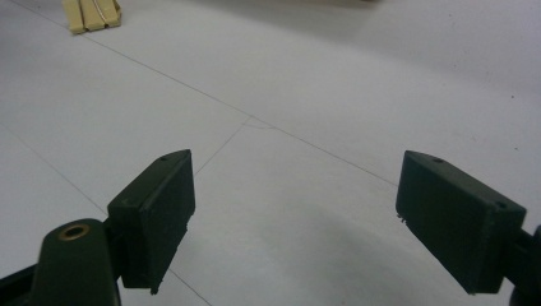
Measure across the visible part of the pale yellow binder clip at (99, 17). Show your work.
Real size ≈ 4.4 cm
Opposite edges: (66, 17), (120, 17)
Size in the image = 120 − 66 = 54 px
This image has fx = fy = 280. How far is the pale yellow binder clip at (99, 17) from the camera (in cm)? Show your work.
Depth = focal length × real size / size in the image = 280 × 4.4 / 54 = 22.8 cm
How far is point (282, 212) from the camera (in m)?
0.136
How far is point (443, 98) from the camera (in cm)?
17.4
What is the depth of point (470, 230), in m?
0.064
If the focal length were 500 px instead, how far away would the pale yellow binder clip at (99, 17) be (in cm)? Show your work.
Depth = focal length × real size / size in the image = 500 × 4.4 / 54 = 40.7 cm
